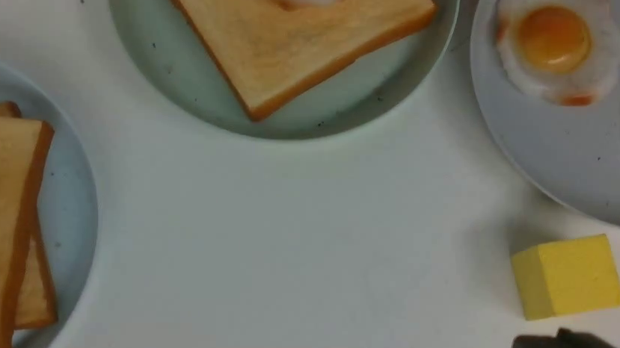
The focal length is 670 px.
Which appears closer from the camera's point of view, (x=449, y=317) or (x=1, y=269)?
(x=1, y=269)

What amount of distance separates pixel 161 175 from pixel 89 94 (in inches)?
2.43

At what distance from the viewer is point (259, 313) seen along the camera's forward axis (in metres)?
0.338

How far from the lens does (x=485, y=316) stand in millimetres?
345

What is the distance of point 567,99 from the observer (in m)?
0.375

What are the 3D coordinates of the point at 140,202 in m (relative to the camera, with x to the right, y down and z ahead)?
(-0.089, 0.015, 0.352)

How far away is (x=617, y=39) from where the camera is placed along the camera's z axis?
0.388m

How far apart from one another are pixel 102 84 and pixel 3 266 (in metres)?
0.117

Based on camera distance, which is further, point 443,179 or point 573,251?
point 443,179

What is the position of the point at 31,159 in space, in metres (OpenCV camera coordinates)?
(-0.132, -0.007, 0.319)

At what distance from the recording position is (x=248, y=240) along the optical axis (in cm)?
34.9

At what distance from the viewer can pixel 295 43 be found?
355mm

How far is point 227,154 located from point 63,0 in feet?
0.426

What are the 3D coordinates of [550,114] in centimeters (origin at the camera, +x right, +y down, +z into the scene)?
(13.1, -3.2, 37.5)

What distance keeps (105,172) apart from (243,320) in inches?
4.24

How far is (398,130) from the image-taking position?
14.66 inches

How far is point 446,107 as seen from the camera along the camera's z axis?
378mm

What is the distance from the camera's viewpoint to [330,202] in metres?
0.358

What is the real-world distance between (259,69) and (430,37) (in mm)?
99

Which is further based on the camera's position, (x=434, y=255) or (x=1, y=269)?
(x=434, y=255)

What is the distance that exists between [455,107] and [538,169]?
55mm
